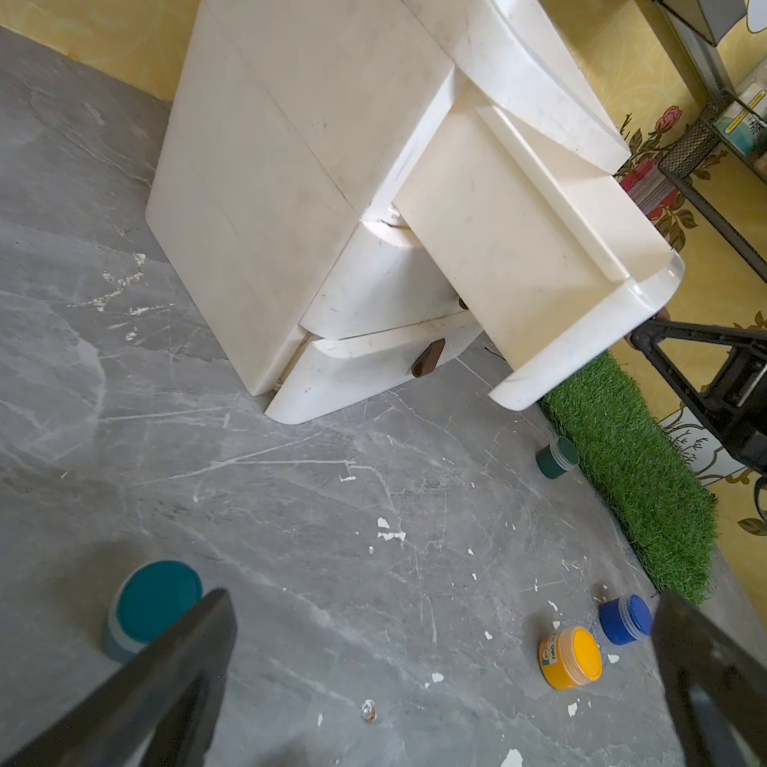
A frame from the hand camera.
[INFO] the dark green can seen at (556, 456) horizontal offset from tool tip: Right 127 millimeters
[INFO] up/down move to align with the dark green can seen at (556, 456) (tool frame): Down 195 millimeters
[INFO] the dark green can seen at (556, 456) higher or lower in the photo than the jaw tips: Higher
